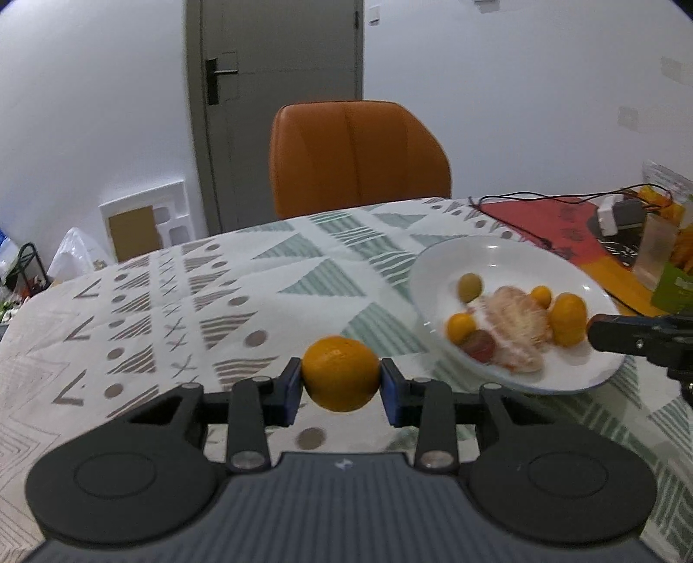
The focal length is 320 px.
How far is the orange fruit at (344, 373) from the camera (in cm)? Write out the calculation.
Real span ≈ 3.3 cm
Edge pixels: (302, 373), (379, 373)
Span in pixels = 379 − 302 = 77 px
Depth = focal length × real span / span in pixels = 320 × 3.3 / 77 = 13.7 cm
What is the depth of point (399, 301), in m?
0.29
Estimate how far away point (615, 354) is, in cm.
18.4
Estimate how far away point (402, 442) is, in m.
0.18
